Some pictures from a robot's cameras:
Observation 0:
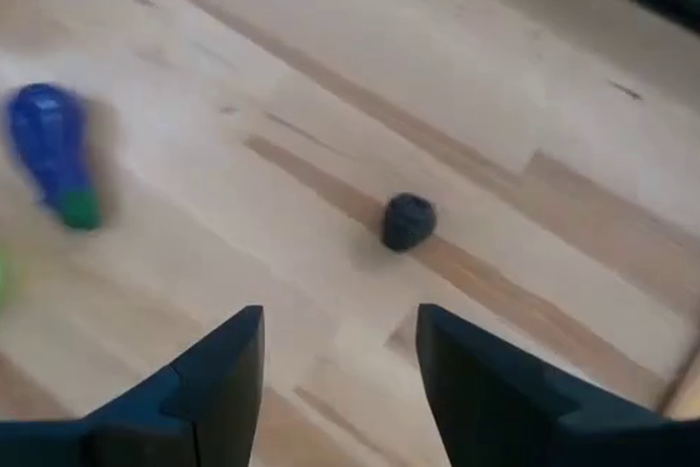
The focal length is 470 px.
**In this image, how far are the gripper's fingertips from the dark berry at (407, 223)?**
10.5 centimeters from the fingertips.

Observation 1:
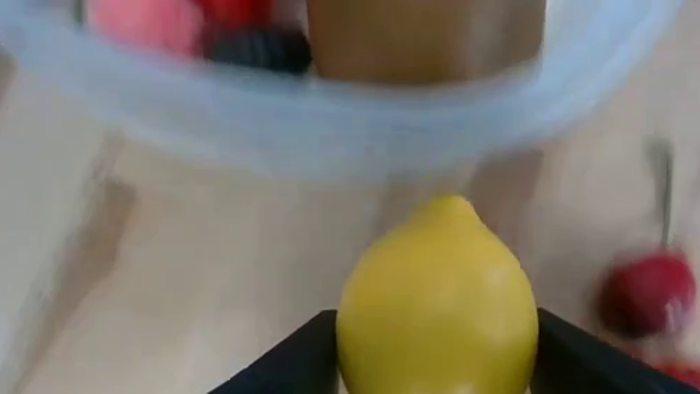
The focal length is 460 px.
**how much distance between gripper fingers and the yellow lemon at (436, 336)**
Approximately 2.9 centimeters.

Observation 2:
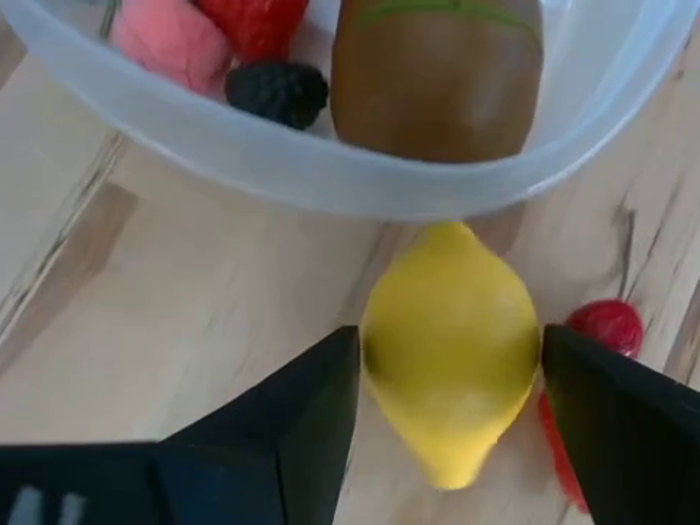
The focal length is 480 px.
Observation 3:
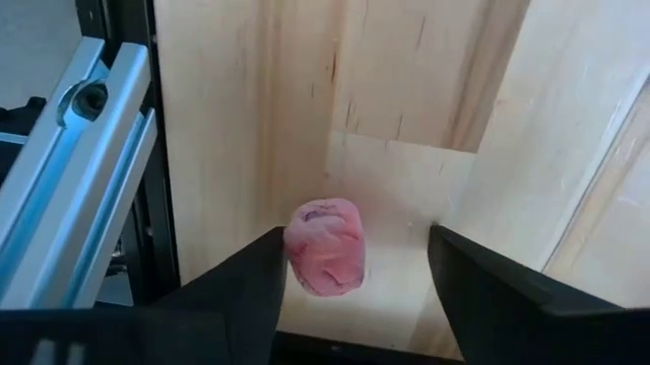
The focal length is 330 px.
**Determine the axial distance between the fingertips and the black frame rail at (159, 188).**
Still 0.6 centimeters.

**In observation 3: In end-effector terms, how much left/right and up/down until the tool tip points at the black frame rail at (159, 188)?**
Roughly 6.7 centimeters to the left and 1.6 centimeters up.

